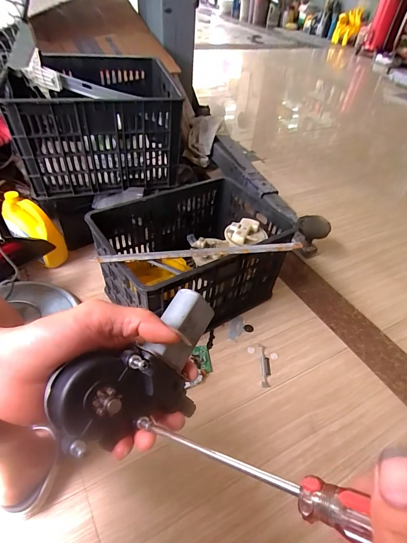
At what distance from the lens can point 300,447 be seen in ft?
2.191

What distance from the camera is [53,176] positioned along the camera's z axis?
0.937 meters

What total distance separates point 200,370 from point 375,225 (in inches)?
45.01

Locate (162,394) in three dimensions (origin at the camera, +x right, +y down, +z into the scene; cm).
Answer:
(-3.2, 9.8, 22.7)

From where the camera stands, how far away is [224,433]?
677mm

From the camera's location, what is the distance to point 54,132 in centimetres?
83.0

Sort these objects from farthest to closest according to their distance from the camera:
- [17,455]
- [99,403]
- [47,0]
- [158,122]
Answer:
[47,0], [158,122], [17,455], [99,403]

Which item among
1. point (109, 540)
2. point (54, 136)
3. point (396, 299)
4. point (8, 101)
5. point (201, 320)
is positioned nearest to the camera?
point (201, 320)

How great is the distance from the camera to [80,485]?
0.575 metres

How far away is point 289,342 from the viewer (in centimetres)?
89.5

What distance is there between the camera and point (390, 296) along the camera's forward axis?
3.514ft

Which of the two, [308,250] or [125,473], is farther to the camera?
[308,250]

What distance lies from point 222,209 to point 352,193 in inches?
37.71

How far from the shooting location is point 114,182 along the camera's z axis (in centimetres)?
101.0

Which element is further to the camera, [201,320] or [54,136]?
[54,136]

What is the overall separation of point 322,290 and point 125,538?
91.0cm

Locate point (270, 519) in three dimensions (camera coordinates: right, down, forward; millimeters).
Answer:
(138, 507, 558)

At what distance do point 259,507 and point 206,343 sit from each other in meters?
0.417

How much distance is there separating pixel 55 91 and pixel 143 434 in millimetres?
996

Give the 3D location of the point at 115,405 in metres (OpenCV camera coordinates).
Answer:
(-0.057, 0.088, 0.188)

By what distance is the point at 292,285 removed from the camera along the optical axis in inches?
43.08

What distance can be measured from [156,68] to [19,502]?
118.8 cm

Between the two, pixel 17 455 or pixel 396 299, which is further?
pixel 396 299
